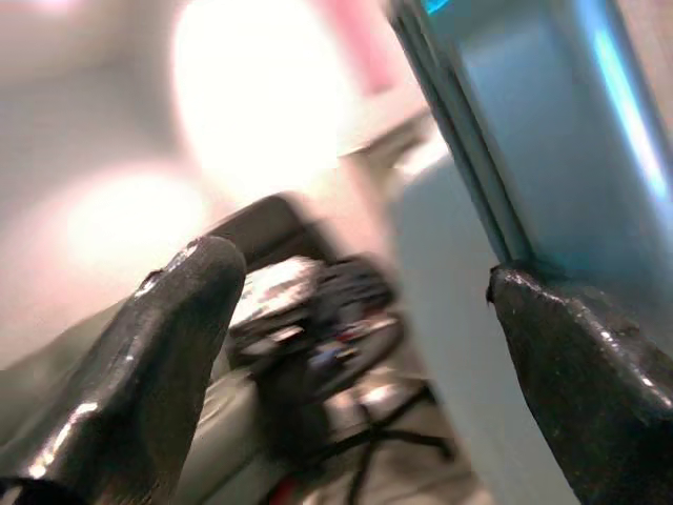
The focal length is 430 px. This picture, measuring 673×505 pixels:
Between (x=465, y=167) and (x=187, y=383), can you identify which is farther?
(x=465, y=167)

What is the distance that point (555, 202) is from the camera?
87mm

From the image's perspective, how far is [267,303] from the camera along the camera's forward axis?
0.91 m

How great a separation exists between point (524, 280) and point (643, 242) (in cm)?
2.3

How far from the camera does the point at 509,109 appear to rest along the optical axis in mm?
86

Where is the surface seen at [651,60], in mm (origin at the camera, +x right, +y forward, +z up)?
(58, 78, 34)

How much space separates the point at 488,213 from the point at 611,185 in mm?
25

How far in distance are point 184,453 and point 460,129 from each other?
84 mm

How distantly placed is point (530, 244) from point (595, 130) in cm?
2.6

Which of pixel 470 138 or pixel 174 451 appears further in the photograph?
pixel 470 138

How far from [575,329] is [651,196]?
0.03 meters

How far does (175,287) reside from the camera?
7.2 centimetres

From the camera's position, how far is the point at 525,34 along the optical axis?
7.9cm

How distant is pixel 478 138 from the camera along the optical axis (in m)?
0.09

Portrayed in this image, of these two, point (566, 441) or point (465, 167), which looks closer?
point (566, 441)

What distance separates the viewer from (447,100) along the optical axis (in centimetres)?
9.3

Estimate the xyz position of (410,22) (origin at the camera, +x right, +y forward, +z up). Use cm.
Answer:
(1.6, 9.0, 4.8)

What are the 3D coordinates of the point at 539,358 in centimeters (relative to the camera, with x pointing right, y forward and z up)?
(3.8, 7.8, -2.1)

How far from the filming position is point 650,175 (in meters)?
0.08

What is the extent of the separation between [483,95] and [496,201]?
23 millimetres

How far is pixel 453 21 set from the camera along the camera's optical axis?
0.09 m
